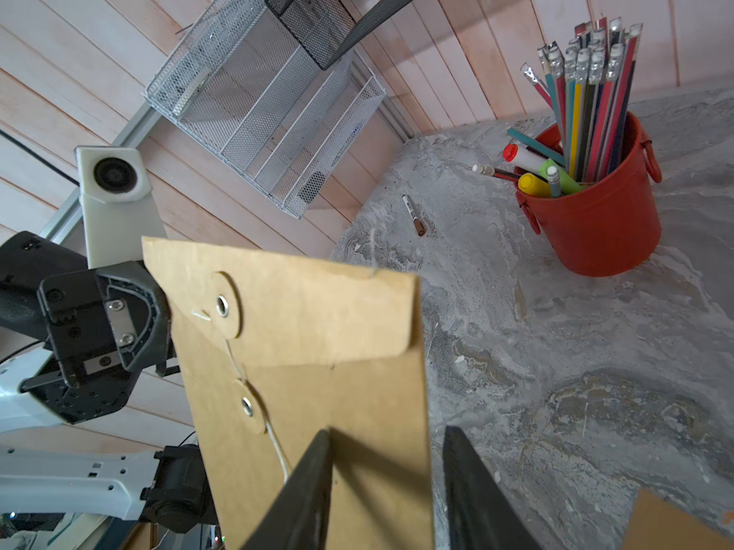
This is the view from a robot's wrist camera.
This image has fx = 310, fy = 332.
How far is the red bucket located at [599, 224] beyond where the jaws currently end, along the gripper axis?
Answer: 19 centimeters.
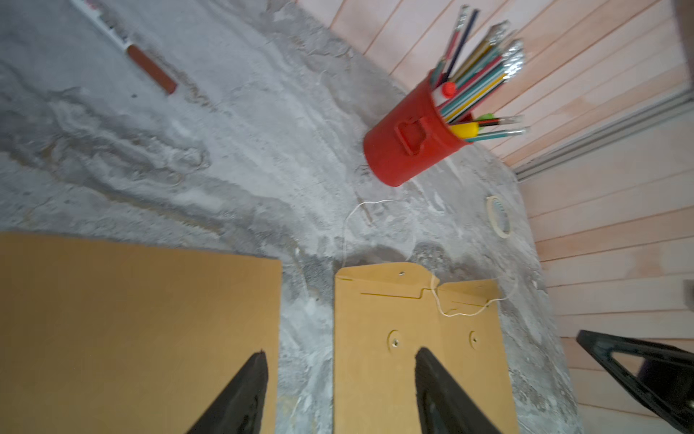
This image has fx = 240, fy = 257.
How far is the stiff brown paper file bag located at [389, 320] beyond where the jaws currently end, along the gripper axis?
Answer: 14 centimeters.
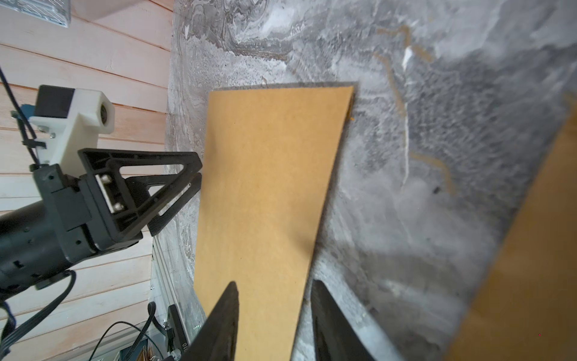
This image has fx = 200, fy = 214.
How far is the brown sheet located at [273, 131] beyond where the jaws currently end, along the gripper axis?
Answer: 8 centimeters.
